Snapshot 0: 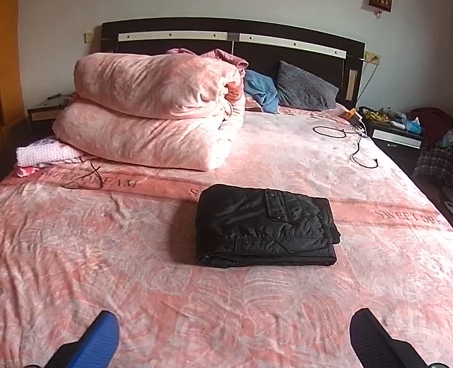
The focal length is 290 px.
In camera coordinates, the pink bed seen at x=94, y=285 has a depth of 52.2 centimetres.
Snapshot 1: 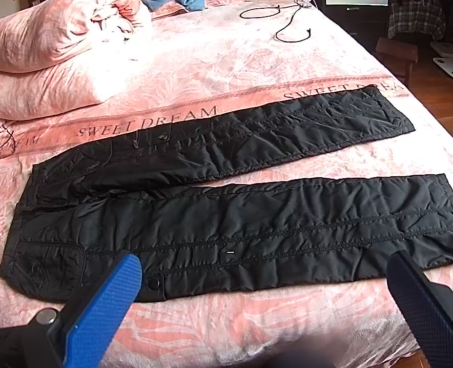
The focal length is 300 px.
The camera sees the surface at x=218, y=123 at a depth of 68.6 centimetres.
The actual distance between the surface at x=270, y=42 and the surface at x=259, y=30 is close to 15.1 centimetres.
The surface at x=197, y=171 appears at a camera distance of 57.7 centimetres.
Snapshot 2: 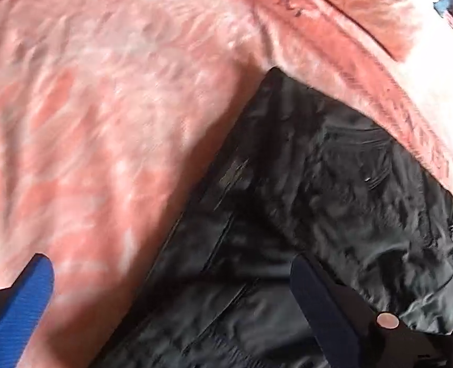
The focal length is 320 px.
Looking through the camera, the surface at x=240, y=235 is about 23.3 centimetres away.
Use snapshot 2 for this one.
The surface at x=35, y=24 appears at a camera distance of 24.0 centimetres.
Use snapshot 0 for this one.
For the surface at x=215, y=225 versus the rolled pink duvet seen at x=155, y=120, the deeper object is the rolled pink duvet seen at x=155, y=120.
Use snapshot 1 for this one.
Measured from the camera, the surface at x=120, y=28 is 99.6 centimetres away.
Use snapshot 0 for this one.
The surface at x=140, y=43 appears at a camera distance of 192.3 centimetres.
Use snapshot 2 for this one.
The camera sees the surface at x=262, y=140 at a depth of 27.9 centimetres.
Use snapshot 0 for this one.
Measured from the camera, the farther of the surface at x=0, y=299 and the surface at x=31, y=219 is the surface at x=31, y=219.
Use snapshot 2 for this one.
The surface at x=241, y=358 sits 19.0 centimetres from the camera.
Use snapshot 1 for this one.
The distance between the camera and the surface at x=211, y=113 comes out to 74.7 centimetres.
